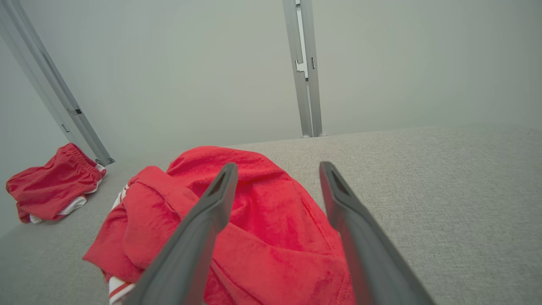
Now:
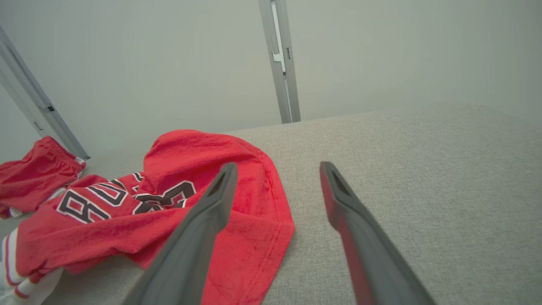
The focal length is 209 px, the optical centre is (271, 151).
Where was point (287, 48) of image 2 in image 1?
[311, 58]
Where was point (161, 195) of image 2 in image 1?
hidden
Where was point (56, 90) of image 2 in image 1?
[84, 94]
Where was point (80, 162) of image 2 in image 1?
[100, 169]
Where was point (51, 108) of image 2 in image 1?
[78, 111]
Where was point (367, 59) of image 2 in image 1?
[397, 70]
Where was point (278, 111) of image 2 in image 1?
[299, 121]
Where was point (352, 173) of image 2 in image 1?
[387, 206]
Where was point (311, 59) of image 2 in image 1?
[336, 70]
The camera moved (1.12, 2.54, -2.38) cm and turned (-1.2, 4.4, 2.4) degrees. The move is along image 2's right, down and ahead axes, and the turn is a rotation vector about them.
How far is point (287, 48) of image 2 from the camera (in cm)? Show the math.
In image 1: (311, 58)
Lens distortion: small
With the camera's turn undone = (311, 58) rotated by (1.2, -4.4, -2.4) degrees = (291, 52)
Disparity in x = 291 - 287 = 4 px, too small to triangulate
Depth ≈ 67.9 cm
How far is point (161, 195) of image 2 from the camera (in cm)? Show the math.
In image 1: hidden, so can't triangulate
Depth ≈ 27.6 cm
